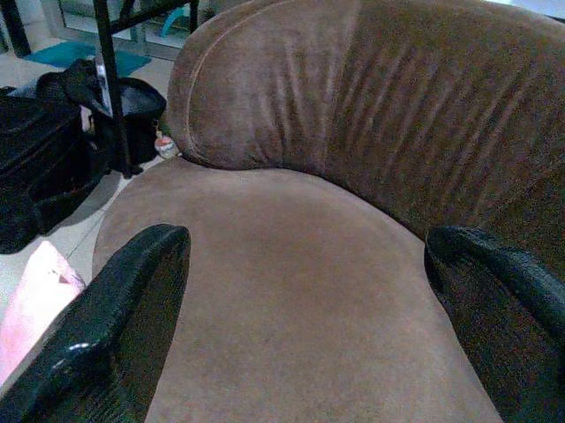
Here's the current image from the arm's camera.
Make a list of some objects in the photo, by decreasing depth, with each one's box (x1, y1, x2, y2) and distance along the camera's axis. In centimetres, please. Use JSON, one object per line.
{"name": "black bag", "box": [0, 97, 109, 254], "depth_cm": 95.8}
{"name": "black metal frame", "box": [94, 0, 199, 179], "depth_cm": 90.3}
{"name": "brown sofa chair", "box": [94, 0, 565, 423], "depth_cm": 71.4}
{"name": "pink cloth", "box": [0, 241, 85, 385], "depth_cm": 50.8}

